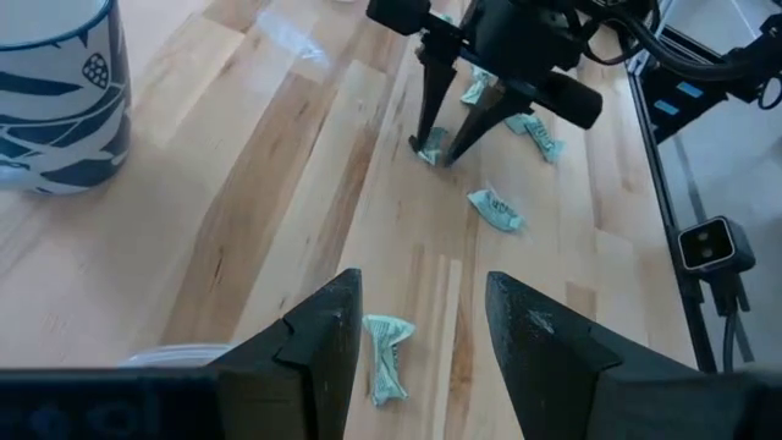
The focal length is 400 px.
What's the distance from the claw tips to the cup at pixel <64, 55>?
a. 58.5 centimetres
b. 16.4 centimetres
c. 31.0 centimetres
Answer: b
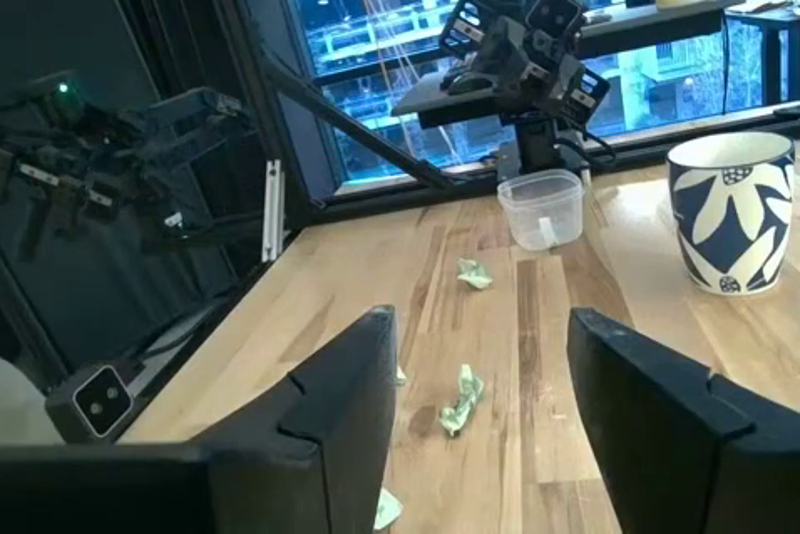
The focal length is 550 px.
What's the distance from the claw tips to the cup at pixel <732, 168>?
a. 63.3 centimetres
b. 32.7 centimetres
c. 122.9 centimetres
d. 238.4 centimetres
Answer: b
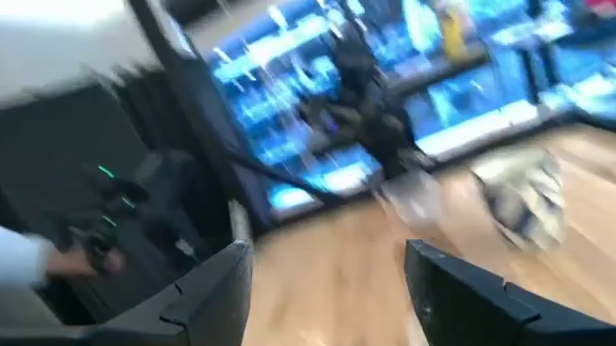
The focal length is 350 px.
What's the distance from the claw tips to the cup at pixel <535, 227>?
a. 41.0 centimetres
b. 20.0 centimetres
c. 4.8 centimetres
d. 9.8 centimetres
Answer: a
